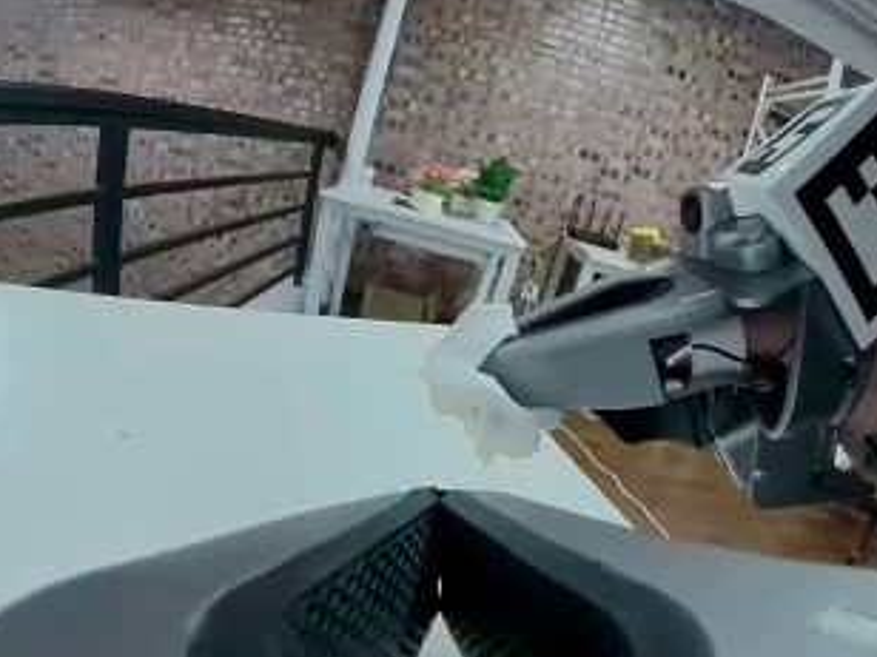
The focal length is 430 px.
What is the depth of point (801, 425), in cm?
11.9
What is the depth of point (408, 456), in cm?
32.6
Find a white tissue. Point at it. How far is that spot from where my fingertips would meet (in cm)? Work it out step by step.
Where the fingertips would meet: pixel (472, 484), depth: about 11.0 cm
White tissue: pixel (502, 428), depth: about 17.0 cm
Forward = object depth - fingertip depth = 17.0 - 11.0 = 6.0 cm
Right of the fingertips: about 1.7 cm
Down from the fingertips: about 0.5 cm
Distance = sqrt(forward^2 + right^2 + down^2) = sqrt(6.0^2 + 1.7^2 + 0.5^2) = 6.3 cm
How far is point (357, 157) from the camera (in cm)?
224.3
